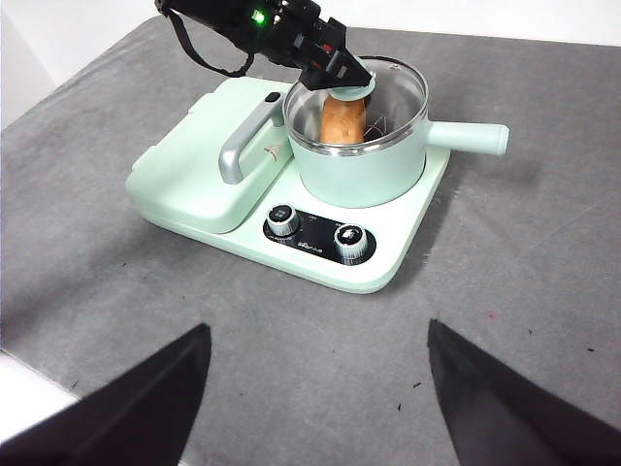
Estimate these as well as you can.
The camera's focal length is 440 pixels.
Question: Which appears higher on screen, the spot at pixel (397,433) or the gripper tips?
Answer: The gripper tips

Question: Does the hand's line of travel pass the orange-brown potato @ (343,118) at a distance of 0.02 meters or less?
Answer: No

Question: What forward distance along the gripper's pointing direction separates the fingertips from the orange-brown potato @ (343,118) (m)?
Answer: 0.37 meters

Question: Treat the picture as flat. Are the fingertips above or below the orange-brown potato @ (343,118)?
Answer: Below

